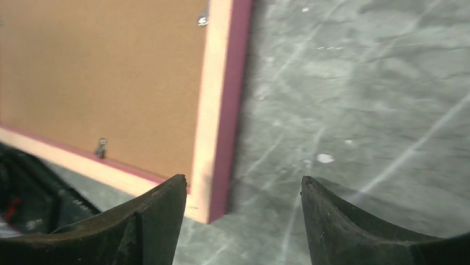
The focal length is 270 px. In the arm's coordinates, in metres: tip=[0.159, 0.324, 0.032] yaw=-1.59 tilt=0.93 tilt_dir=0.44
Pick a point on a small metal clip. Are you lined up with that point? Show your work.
Small metal clip: pixel (101, 149)
Where the gripper would land if it went straight down: (261, 176)
Offset right in the image: about -0.142 m
Offset up in the image: about 0.012 m
Image right, in the arm's axes = (cos(yaw), sin(yaw)) = (cos(-1.59), sin(-1.59)) = (-0.019, -1.000)
Image up, in the arm's axes = (-sin(yaw), cos(yaw)) = (1.000, -0.019)
Move = offset right * image right + offset up * image up = -0.142 * (-0.019, -1.000) + 0.012 * (1.000, -0.019) = (0.015, 0.142) m
New position = tip + move = (0.159, 0.324) + (0.015, 0.142) = (0.174, 0.466) m
Length of the move = sqrt(0.015^2 + 0.142^2) = 0.143 m
Lined up (within 0.02 m)? 0.143 >= 0.02, so no
